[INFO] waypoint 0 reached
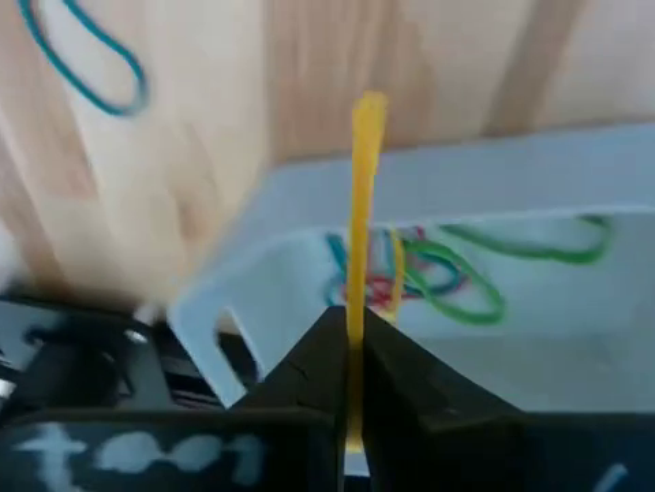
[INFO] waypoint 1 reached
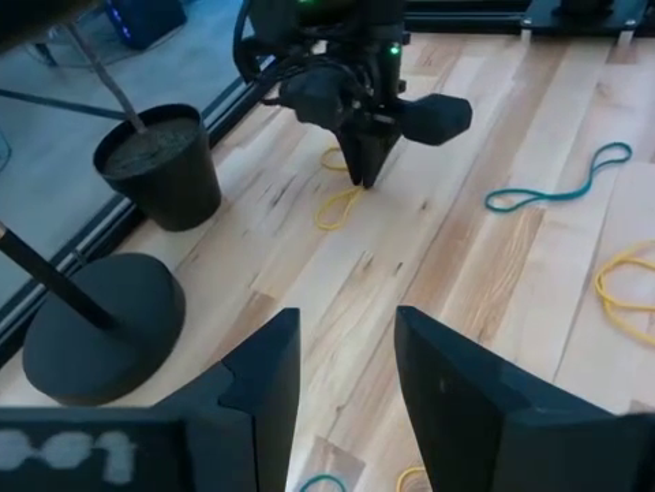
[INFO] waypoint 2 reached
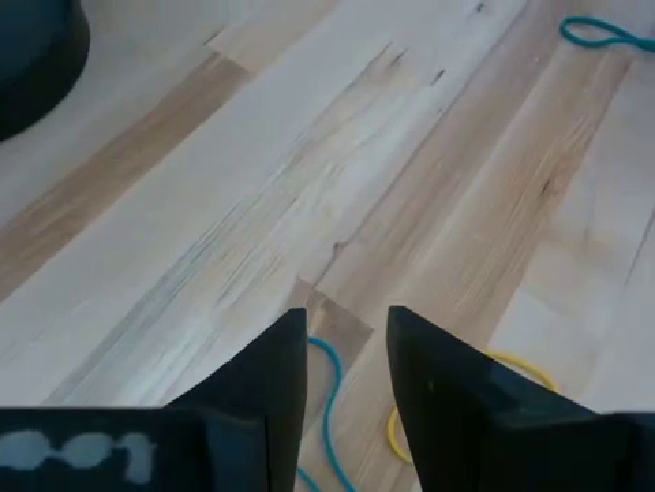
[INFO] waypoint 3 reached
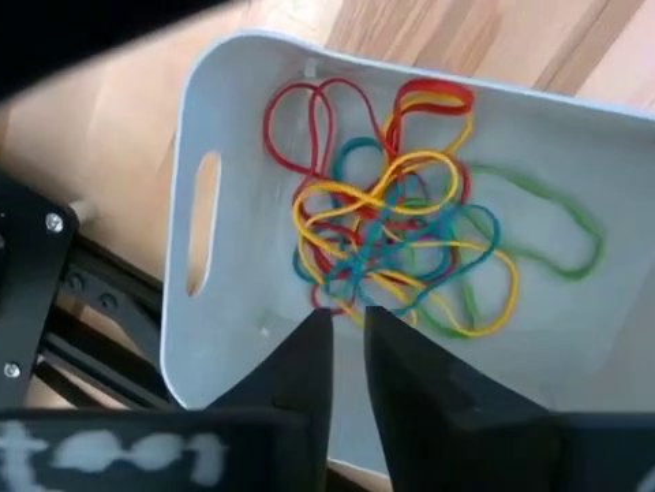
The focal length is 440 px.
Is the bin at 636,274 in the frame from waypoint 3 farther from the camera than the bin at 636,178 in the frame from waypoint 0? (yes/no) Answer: yes
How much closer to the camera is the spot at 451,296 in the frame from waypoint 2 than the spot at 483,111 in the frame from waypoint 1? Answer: 29.8 cm
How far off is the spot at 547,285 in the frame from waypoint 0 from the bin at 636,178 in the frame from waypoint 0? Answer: approximately 9.3 cm
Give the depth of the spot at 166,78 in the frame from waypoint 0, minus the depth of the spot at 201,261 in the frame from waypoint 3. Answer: -6.0 cm
